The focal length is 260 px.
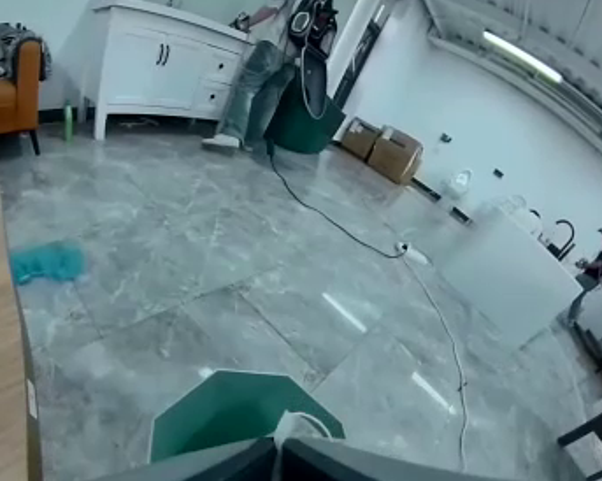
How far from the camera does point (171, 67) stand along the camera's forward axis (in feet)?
4.726

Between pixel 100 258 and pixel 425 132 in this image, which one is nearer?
pixel 100 258

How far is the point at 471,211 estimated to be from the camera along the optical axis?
4677mm

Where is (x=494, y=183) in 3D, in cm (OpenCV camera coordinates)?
(342.9, -115.6, 435.9)

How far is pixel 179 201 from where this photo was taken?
3.574ft

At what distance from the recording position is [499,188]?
170.21 inches

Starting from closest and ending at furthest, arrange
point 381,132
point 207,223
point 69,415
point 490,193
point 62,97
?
1. point 69,415
2. point 207,223
3. point 62,97
4. point 381,132
5. point 490,193

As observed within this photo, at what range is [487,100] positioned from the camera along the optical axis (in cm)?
412.6

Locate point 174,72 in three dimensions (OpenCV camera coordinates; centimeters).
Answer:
(-74.0, -107.7, 147.8)

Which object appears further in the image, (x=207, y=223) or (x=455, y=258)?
(x=455, y=258)

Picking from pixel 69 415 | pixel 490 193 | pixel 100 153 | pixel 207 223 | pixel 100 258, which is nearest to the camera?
pixel 69 415

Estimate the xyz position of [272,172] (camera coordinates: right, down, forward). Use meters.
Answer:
(-0.188, -0.471, 1.860)

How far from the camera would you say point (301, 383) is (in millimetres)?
605

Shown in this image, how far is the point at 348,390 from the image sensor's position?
2.126ft

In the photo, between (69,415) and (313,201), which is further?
(313,201)

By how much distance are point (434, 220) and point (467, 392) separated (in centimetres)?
257.6

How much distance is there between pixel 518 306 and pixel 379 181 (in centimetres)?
232.9

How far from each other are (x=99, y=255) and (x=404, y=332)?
3.652ft

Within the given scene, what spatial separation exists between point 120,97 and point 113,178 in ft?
2.141

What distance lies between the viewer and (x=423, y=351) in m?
0.939

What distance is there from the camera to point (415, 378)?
79.7 centimetres

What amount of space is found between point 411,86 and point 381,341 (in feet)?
17.722

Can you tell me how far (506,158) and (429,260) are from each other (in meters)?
3.920
